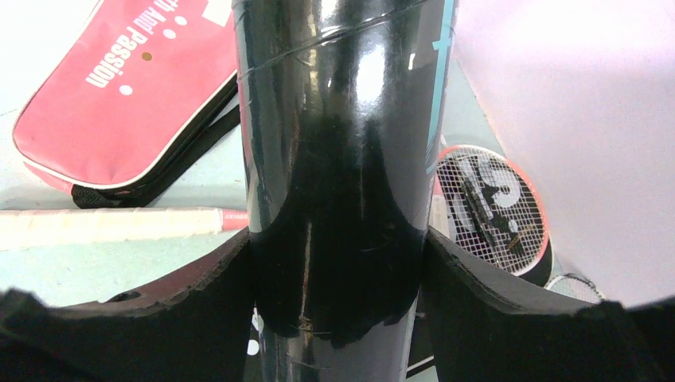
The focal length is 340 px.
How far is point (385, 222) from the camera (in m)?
0.099
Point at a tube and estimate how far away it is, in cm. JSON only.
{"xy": [343, 59], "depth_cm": 8.0}
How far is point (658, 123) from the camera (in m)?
0.475
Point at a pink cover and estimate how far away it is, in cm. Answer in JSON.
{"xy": [148, 64], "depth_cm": 31.8}
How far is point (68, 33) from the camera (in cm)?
30.9
